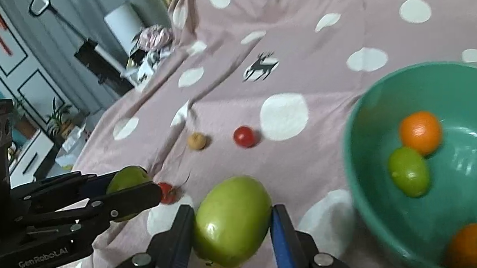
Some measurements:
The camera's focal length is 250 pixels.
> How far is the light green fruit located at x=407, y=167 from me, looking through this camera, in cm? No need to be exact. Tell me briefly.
Looks like 18 cm.
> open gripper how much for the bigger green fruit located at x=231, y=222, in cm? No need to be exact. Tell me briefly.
Around 3 cm across.
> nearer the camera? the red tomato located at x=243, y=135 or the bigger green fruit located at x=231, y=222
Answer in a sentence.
Pretty sure it's the bigger green fruit.
